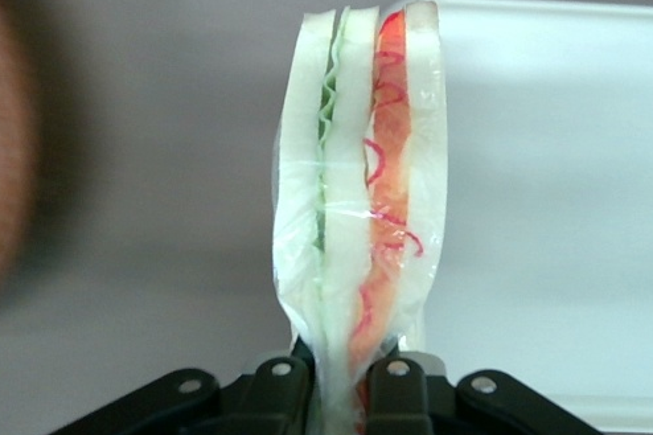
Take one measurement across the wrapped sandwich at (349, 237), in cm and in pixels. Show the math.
True size ≈ 4.5 cm
Opposite edges: (274, 235), (442, 240)
Size in pixels = √((442 − 274)² + (240 − 235)²) = 168 px
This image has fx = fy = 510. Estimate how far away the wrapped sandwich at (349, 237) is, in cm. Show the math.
Distance from the camera = focal length × true size / size in pixels = 510 × 4.5 / 168 = 13.7 cm
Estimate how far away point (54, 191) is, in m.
0.292
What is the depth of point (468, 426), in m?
0.104
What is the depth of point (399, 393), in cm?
10.8
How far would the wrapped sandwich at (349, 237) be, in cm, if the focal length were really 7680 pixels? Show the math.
Distance from the camera = focal length × true size / size in pixels = 7680 × 4.5 / 168 = 205.7 cm
